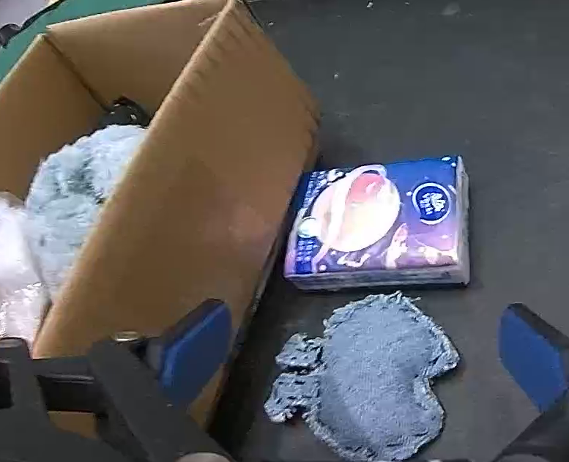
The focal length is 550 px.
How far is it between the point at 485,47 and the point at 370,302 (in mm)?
150

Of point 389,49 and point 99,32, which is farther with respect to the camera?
point 389,49

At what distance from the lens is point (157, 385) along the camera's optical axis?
0.08 meters

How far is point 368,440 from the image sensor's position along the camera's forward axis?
0.18 m

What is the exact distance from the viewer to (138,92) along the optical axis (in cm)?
28.9

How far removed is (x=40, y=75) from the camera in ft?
0.93

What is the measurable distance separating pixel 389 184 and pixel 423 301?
0.05 metres

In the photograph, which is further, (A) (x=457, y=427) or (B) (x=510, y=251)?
(B) (x=510, y=251)

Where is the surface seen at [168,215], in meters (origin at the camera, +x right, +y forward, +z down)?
(-0.039, 0.179, -0.005)

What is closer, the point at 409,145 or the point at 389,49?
the point at 409,145

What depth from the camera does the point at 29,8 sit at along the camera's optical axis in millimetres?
2092

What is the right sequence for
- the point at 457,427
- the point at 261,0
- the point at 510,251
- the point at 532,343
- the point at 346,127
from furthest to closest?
the point at 261,0 > the point at 346,127 > the point at 510,251 > the point at 457,427 > the point at 532,343

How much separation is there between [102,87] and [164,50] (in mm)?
75

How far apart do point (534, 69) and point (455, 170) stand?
0.08 metres

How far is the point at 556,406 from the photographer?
0.225 feet

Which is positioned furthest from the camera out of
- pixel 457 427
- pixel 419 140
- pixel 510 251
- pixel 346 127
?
pixel 346 127

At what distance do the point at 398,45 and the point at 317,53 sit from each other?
0.05 m

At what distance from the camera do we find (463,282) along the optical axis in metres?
0.20

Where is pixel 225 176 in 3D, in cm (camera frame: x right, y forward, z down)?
(-2.2, 19.8, -1.9)

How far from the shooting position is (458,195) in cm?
20.0

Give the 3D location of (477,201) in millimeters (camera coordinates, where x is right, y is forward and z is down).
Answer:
(80, 218, -12)

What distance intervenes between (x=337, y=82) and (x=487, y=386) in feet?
0.61

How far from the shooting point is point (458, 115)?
0.24 m
